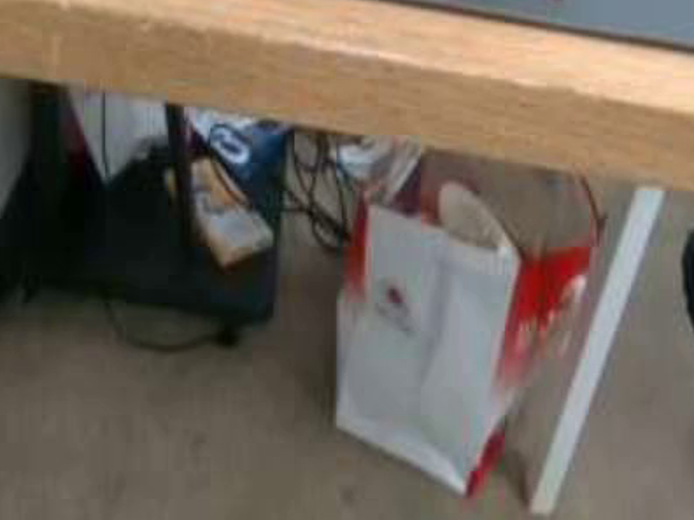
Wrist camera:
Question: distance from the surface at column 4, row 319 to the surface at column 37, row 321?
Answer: 1.9 inches

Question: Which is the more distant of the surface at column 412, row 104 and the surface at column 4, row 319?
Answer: the surface at column 4, row 319

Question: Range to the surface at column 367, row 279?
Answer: 43.9 inches

